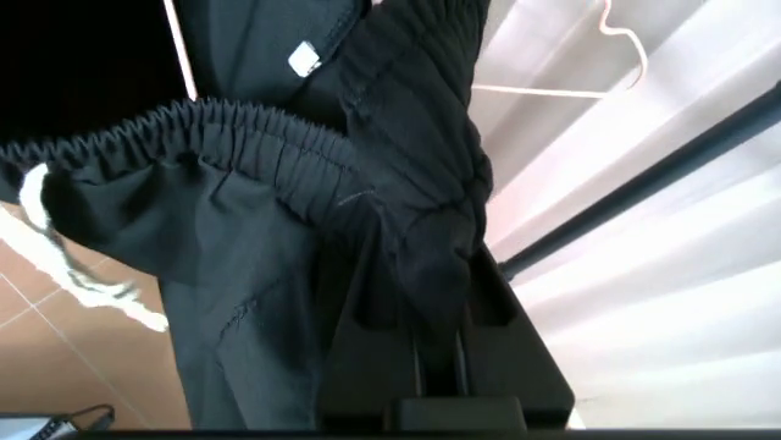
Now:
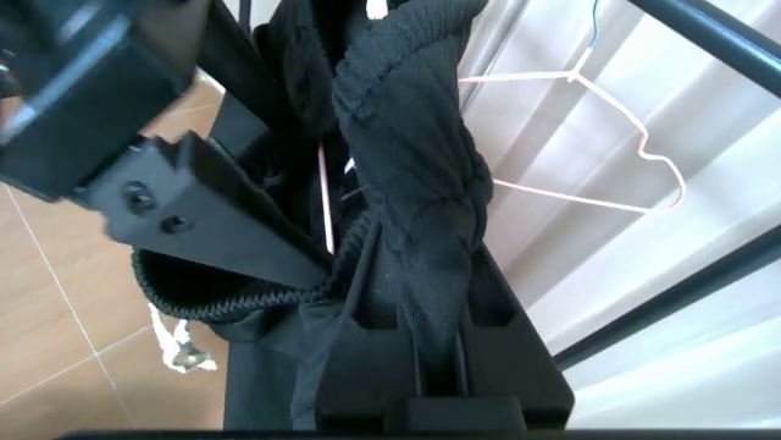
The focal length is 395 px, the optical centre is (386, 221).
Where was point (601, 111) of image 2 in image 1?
out of view
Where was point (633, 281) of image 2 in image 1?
[585, 173]
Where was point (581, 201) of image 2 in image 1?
[535, 92]
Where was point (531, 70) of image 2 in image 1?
out of view
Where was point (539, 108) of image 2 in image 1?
out of view
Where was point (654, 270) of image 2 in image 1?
[605, 160]
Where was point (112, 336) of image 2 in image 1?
[48, 285]
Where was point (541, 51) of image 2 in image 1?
out of view
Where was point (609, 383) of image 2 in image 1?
[560, 270]
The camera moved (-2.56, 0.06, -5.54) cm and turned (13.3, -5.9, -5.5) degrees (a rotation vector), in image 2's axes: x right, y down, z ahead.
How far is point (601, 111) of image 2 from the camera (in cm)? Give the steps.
Same point in image 1: out of view, so can't triangulate
Depth: about 72.2 cm
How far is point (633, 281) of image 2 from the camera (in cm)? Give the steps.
Same point in image 1: (585, 173)
Lens distortion: small
Without the rotation = (585, 173) rotated by (-13.3, 5.9, 5.5) degrees = (640, 288)
Disparity in x = 640 - 633 = 7 px, too small to triangulate
Depth: about 84.2 cm
